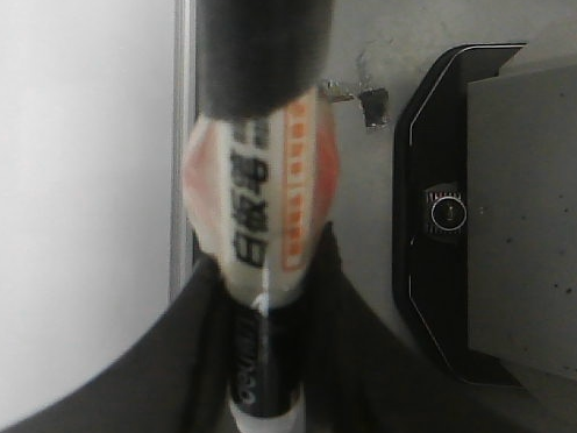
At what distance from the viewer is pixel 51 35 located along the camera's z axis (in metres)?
0.298

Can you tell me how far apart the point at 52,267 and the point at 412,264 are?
0.698m

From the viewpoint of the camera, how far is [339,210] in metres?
1.034

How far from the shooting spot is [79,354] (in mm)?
325

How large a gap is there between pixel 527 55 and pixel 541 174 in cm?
30.1

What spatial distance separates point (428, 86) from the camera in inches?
36.67

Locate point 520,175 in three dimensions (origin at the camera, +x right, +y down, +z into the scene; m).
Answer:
(0.276, -0.050, 0.690)

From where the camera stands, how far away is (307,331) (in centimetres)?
11.2

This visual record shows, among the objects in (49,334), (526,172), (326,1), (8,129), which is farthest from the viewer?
(526,172)

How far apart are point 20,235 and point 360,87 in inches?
32.04

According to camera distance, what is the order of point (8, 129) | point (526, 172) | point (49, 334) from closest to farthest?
point (8, 129), point (49, 334), point (526, 172)

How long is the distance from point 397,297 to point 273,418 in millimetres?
915

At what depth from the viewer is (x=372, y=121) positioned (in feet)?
3.348

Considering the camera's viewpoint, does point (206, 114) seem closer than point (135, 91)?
Yes

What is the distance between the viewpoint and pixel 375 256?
1.033m

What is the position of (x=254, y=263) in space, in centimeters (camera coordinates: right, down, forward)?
(-0.6, 0.8, 10.3)

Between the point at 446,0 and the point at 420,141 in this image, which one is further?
the point at 446,0

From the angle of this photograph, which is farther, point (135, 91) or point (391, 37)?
point (391, 37)

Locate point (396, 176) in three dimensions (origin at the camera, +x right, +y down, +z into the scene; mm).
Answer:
(189, -71, 1007)

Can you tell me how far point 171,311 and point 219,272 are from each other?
0.016 meters

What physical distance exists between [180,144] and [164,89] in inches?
1.49

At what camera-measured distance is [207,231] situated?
11.1 cm

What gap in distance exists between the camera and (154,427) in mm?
62
